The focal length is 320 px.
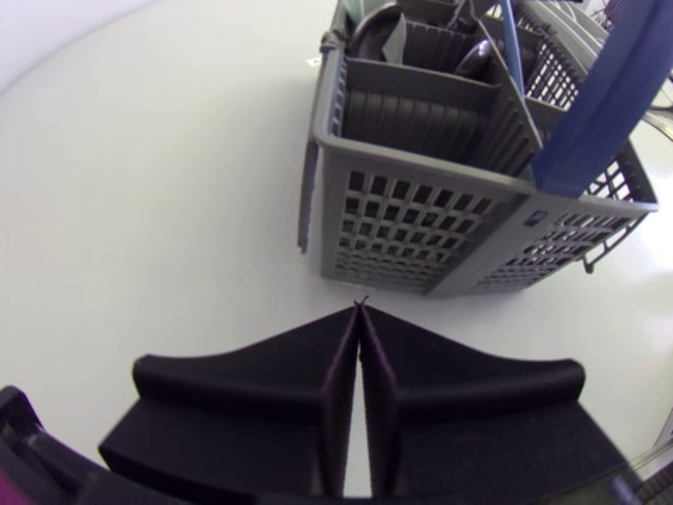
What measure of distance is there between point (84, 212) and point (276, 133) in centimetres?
17.4

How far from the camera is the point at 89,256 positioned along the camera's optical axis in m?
0.18

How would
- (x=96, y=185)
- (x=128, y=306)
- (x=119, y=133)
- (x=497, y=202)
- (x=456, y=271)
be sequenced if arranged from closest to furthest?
(x=497, y=202), (x=456, y=271), (x=128, y=306), (x=96, y=185), (x=119, y=133)

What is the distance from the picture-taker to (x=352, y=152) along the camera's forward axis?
0.09 m

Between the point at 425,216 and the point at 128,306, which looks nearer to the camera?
the point at 425,216

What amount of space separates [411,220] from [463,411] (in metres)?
0.09

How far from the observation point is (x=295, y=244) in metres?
0.20

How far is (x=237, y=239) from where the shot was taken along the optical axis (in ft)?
0.65

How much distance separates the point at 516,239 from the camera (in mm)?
114

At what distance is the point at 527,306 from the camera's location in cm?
18.8

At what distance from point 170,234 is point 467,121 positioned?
205 mm

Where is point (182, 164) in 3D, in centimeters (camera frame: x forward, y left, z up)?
(21.8, 11.9, 6.5)

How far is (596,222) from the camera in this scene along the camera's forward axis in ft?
0.34

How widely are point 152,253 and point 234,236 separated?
60mm

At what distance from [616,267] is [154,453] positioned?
325mm

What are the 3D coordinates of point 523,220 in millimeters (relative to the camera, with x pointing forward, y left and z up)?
(100, -67, 10)

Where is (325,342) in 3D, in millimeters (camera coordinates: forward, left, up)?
(69, 2, -20)

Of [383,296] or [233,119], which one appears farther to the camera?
[233,119]

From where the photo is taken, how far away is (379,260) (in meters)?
0.15

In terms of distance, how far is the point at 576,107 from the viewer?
0.201 feet

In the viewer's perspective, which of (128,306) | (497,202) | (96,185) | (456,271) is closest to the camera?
(497,202)

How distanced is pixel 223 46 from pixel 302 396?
14.69 inches

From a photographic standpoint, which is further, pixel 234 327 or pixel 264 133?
pixel 264 133
